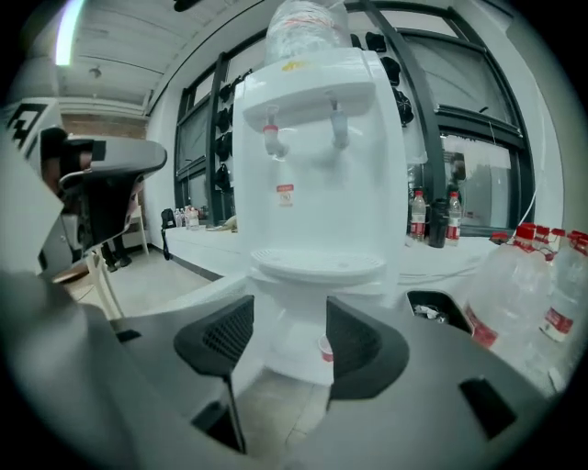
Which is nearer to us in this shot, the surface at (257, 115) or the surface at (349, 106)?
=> The surface at (349, 106).
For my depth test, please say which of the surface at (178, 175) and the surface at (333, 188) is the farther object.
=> The surface at (178, 175).
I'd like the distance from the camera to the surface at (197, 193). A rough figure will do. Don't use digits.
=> One thousand five hundred twenty millimetres.
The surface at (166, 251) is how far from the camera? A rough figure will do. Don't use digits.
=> One thousand three hundred eighteen millimetres.
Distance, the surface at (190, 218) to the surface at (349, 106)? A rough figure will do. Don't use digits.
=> One thousand three hundred fifty-three millimetres.
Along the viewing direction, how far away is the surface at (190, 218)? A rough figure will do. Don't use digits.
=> One thousand seventy-two millimetres.
